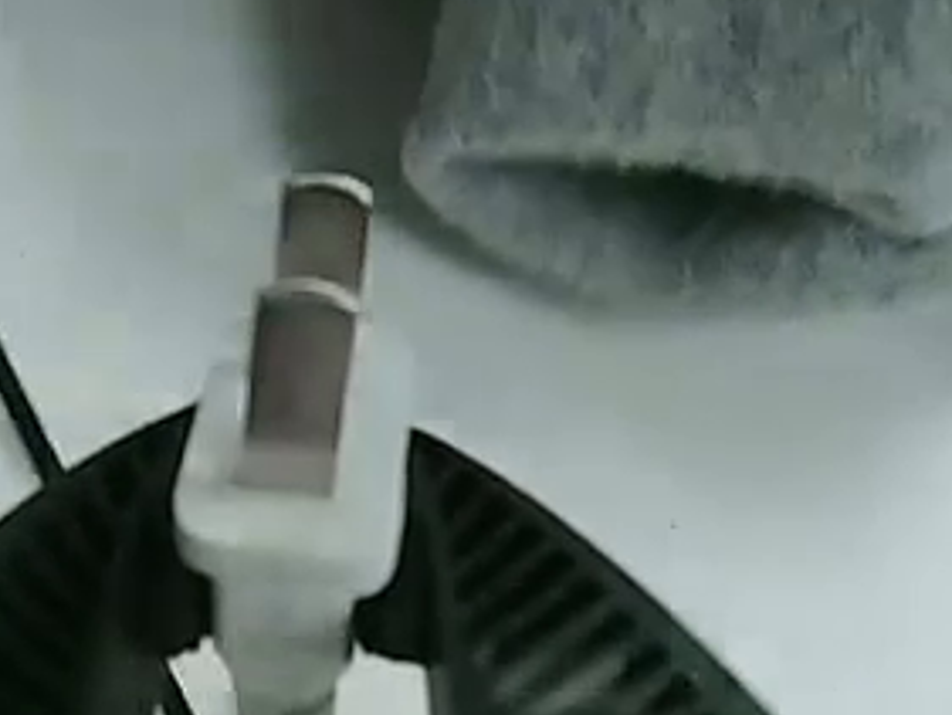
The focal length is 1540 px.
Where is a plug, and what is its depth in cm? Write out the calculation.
Location: (289, 496)
Edges: (182, 473), (402, 528)
Size in pixels = sqrt((402 - 182)^2 + (528 - 473)^2) = 227 px
True size: about 1.8 cm
Distance from the camera = focal length * true size / size in pixels = 1540 * 1.8 / 227 = 12.2 cm
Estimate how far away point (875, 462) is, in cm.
40.9
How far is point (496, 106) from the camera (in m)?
0.33
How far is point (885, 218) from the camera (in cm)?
32.0
